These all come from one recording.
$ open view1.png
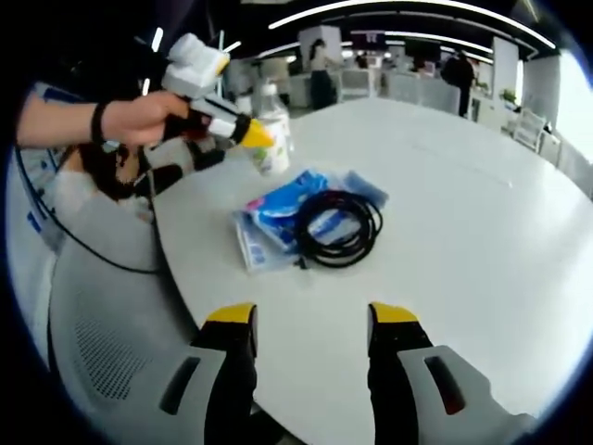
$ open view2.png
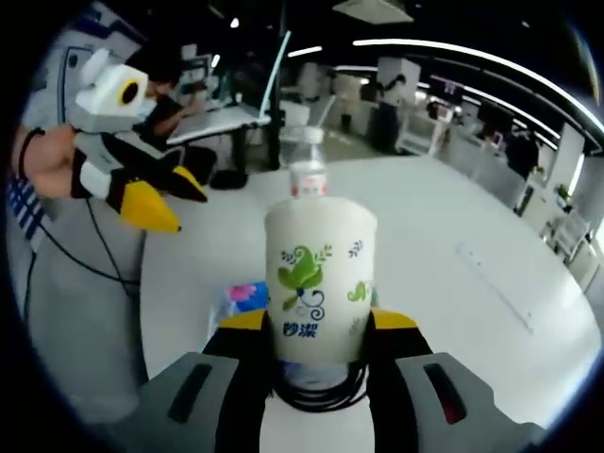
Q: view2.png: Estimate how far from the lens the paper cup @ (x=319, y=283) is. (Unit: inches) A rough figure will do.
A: 3 inches
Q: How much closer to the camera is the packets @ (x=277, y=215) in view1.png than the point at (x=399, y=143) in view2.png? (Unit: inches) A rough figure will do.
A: 80 inches
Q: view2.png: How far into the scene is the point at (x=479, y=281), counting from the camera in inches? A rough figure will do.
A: 11 inches
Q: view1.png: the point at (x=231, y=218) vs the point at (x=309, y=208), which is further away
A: The point at (x=231, y=218)
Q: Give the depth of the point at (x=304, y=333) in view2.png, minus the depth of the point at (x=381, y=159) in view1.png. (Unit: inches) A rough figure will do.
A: -12 inches
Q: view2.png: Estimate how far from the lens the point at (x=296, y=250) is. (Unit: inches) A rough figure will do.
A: 4 inches
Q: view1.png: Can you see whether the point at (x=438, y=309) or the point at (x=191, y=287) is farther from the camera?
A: The point at (x=191, y=287)
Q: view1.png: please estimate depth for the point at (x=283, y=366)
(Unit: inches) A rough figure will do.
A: 6 inches
